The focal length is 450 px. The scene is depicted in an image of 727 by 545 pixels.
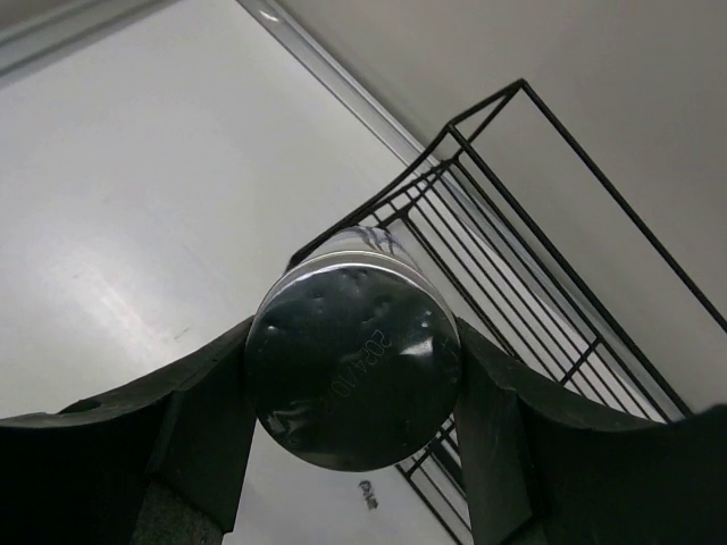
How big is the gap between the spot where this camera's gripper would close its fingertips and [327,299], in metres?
0.038

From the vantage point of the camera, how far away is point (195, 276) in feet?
1.469

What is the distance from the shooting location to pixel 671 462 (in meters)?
0.040

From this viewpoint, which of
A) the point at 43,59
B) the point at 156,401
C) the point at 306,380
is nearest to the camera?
the point at 156,401

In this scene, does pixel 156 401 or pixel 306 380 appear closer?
pixel 156 401

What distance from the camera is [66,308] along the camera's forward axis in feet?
1.325

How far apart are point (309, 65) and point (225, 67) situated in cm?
10.6

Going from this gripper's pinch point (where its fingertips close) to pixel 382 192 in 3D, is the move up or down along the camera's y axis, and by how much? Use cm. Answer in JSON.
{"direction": "up", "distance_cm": 8.6}

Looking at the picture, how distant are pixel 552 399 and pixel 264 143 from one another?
494 mm

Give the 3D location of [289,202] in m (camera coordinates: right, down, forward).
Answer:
(-0.095, -0.075, 0.503)

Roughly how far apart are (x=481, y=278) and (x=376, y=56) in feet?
0.992

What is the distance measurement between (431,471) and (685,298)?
0.334 metres

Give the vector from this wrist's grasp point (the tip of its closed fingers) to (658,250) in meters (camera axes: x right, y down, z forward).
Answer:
(0.210, -0.033, 0.167)

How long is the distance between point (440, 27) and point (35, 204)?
0.437 metres

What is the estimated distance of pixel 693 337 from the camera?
513 mm

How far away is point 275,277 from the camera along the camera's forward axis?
0.472m

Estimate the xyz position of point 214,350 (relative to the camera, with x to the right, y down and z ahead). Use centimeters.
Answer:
(-3.9, 2.0, 11.0)

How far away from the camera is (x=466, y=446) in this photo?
0.376ft

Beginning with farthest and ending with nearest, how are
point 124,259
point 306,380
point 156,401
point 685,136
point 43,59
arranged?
1. point 43,59
2. point 124,259
3. point 685,136
4. point 306,380
5. point 156,401

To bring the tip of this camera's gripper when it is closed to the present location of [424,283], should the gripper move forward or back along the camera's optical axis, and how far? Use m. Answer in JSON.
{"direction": "back", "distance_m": 0.031}

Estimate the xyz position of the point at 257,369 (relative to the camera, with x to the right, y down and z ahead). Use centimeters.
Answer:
(-3.0, 2.6, 11.5)

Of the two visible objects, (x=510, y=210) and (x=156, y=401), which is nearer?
(x=156, y=401)

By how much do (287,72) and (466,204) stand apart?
28.2 cm

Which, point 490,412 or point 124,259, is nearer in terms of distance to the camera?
point 490,412

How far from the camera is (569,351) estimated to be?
0.560 m

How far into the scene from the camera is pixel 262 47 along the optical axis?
0.557m

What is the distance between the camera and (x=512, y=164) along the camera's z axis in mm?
518
